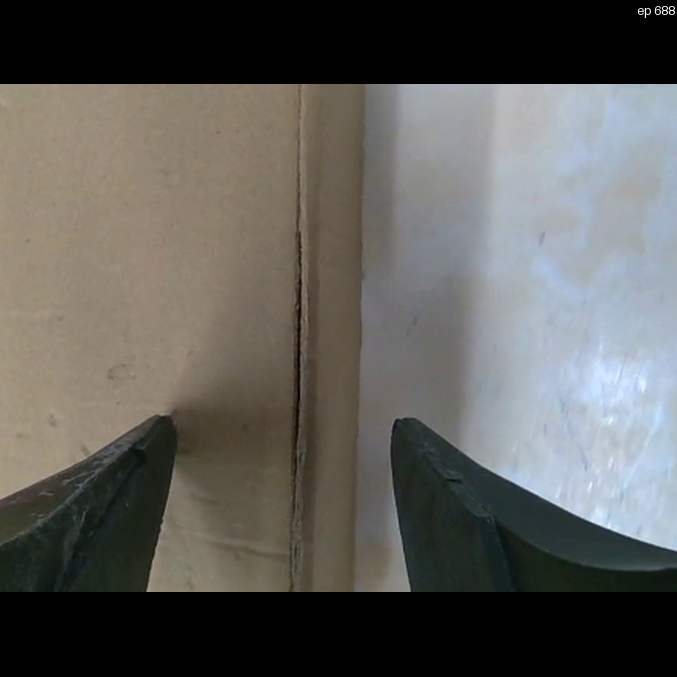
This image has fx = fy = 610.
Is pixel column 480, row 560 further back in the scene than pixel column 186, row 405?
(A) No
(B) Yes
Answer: (A)
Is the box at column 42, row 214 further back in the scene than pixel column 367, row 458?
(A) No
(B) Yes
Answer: (A)
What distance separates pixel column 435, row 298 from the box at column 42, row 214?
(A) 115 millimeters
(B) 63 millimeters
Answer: (A)
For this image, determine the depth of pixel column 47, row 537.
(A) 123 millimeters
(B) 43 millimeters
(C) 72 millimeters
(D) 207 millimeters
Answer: (C)
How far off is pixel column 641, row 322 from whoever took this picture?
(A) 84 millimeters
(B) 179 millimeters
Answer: (B)
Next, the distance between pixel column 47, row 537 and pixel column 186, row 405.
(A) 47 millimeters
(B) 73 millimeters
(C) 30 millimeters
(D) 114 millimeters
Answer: (B)
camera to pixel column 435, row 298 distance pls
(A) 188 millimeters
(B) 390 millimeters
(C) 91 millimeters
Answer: (A)
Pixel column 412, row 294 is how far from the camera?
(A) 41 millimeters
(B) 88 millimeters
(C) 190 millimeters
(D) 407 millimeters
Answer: (C)
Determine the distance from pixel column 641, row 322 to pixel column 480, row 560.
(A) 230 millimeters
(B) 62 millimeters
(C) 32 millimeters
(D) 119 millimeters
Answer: (D)
